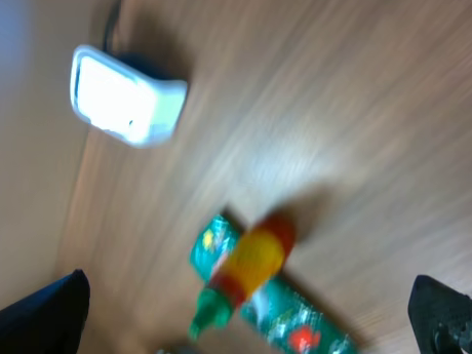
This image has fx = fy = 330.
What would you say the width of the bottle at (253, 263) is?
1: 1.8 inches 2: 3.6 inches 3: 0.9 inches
1
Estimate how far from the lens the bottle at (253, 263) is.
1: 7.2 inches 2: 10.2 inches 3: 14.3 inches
3
